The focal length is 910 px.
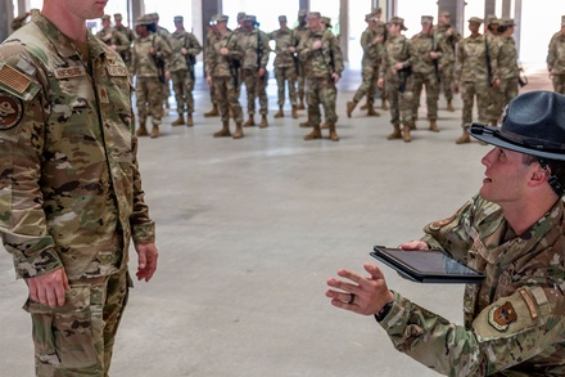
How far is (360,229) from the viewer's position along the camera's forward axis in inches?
269

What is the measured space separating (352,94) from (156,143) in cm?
877

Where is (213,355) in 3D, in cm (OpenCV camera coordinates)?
(-32, 78, 422)

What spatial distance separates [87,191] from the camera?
8.23ft

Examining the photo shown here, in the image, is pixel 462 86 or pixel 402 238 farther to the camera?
pixel 462 86

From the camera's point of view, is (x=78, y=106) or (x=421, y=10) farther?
(x=421, y=10)

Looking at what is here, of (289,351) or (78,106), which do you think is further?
(289,351)

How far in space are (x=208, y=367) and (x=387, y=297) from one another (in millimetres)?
2044

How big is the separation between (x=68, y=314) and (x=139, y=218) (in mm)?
486

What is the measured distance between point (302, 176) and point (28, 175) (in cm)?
717

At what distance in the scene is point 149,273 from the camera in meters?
2.85

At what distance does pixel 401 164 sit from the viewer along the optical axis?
10.4m

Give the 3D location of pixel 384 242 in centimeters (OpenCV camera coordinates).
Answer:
(72, 38, 641)

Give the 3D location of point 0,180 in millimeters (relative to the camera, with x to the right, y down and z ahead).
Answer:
(-722, -17, 2382)

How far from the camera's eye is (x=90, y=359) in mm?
2491

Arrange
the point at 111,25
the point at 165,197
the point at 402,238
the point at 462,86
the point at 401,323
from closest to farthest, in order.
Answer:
the point at 401,323, the point at 402,238, the point at 165,197, the point at 462,86, the point at 111,25

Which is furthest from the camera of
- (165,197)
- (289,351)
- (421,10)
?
(421,10)

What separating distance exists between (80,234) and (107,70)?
480 mm

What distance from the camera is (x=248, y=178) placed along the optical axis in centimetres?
949

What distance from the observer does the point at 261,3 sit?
5044 centimetres

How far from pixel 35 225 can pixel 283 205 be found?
5.60 metres

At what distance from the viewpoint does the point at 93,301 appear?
2.50m

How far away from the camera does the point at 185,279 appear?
18.2ft
